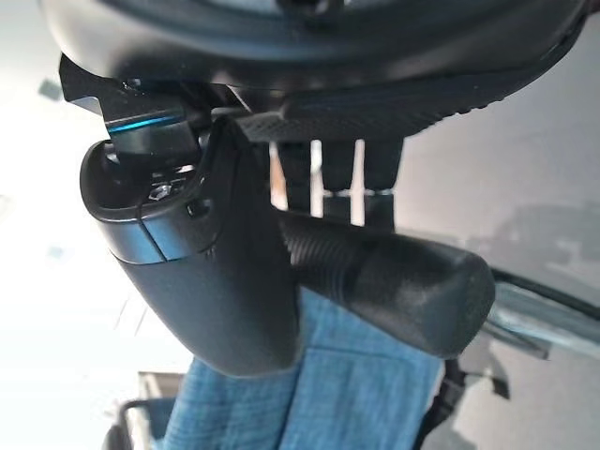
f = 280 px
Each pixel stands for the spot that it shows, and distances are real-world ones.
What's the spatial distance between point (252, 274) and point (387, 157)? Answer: Just about 84 mm.
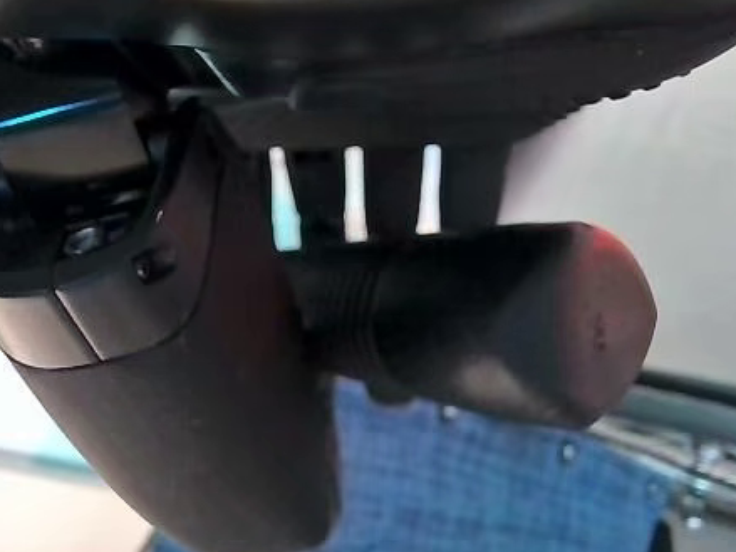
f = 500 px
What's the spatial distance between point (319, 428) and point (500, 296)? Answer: Just about 37 mm.
